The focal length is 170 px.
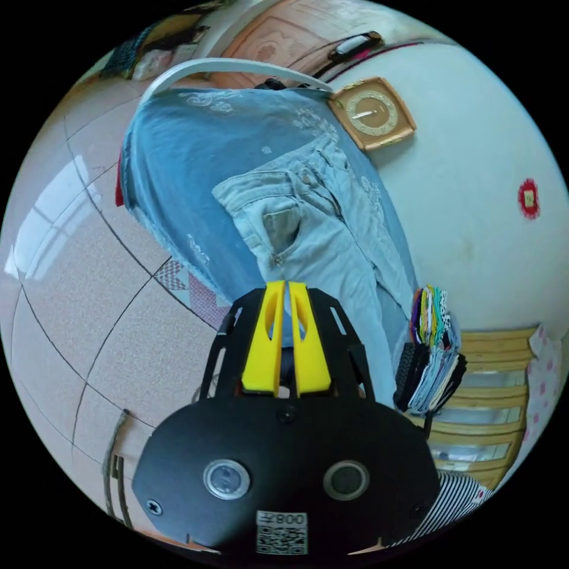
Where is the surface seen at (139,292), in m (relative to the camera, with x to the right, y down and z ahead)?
(-0.677, 0.017, 0.578)

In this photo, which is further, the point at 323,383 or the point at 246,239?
the point at 246,239

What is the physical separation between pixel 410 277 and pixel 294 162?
123.8 cm

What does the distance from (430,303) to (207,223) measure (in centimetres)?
151.7

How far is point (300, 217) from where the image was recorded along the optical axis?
1.057ft

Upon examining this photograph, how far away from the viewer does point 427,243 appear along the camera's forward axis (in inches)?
40.27

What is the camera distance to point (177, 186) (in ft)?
0.74

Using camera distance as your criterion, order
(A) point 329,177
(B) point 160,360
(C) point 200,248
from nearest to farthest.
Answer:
(C) point 200,248, (A) point 329,177, (B) point 160,360

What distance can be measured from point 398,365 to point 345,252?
957 mm

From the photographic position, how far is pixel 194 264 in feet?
1.51

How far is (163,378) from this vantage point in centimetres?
60.6

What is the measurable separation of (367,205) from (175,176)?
2.358ft

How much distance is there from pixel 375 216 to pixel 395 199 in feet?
1.64

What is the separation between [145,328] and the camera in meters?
0.58

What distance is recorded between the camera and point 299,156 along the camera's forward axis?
0.39m

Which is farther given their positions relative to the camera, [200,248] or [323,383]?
[200,248]

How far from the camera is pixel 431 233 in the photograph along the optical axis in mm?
948

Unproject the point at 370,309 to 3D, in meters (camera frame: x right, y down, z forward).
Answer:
(0.295, 0.072, 0.549)

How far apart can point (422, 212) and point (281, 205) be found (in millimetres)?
1221

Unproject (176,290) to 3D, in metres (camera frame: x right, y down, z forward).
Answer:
(-0.533, 0.009, 0.690)

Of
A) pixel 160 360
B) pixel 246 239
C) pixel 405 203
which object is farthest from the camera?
pixel 405 203

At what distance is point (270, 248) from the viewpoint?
0.25 metres

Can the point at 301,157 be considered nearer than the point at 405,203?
Yes
